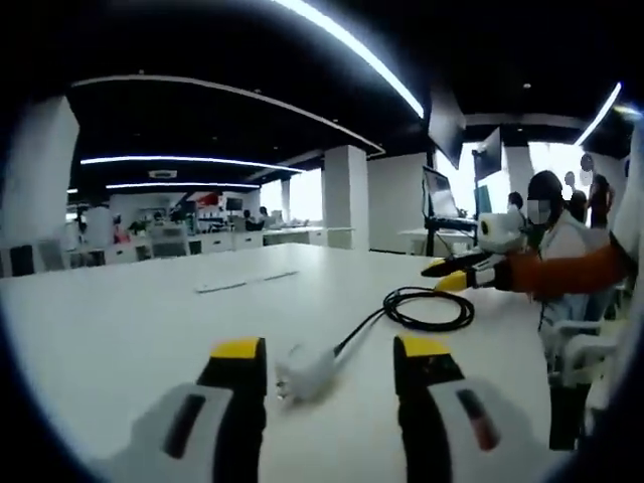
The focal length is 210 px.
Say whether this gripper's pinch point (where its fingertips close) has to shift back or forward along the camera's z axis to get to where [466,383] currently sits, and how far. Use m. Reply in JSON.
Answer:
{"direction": "back", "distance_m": 0.071}

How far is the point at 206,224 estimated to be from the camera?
17.634 ft

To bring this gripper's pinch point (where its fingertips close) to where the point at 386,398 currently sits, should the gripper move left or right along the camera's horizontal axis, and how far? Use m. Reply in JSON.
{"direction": "right", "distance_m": 0.053}

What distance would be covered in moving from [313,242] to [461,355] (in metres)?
3.29

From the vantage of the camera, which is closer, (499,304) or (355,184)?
(499,304)

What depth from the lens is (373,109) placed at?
3128mm

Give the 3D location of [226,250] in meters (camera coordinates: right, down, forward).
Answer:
(-1.172, 0.113, 2.289)

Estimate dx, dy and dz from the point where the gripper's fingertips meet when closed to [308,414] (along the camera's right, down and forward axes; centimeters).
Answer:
(-1.2, 8.7, 0.1)

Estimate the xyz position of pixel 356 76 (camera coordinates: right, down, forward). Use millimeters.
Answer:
(407, -2244, 2255)

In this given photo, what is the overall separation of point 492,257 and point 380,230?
499.7 centimetres

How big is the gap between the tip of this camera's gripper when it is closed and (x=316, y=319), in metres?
0.20

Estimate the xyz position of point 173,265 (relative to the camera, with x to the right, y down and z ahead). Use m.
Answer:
(-0.607, 0.098, 0.675)

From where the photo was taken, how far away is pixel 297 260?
811 millimetres

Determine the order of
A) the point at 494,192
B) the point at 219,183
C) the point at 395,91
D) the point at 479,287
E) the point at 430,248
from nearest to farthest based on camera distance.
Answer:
the point at 479,287
the point at 430,248
the point at 494,192
the point at 395,91
the point at 219,183

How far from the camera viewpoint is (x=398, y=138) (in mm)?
4265

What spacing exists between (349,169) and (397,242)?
2016 millimetres

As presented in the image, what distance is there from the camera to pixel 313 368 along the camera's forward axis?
0.15 metres

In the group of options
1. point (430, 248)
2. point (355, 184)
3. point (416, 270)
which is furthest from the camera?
point (355, 184)

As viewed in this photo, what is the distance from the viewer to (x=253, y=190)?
6154 mm

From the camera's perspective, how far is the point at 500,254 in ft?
0.84

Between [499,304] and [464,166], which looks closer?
[499,304]

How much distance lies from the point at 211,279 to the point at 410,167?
5009mm

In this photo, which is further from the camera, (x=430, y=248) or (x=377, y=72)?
(x=377, y=72)

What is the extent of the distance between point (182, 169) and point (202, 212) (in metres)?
1.46

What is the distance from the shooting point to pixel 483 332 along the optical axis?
0.21 metres

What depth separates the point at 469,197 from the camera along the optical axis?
3542mm

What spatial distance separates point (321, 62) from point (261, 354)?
9.568 ft
